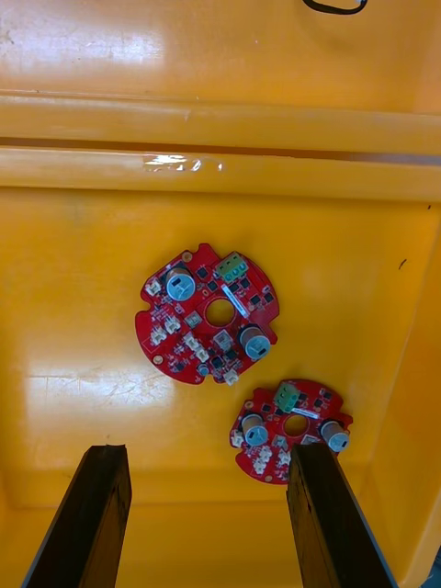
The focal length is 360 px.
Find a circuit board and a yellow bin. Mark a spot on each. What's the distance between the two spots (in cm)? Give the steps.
Circuit board: at (176, 332), depth ≈ 22.7 cm
Yellow bin: at (94, 178), depth ≈ 14.1 cm
Difference in the image plane ≈ 7.5 cm
Depth difference = 22.7 − 14.1 = 8.6 cm
Total distance = √(difference in the image plane² + depth difference²) = √(7.5² + 8.6²) = 11.4 cm
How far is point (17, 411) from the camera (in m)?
0.260
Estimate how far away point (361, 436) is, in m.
0.289
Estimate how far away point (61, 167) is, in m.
0.139
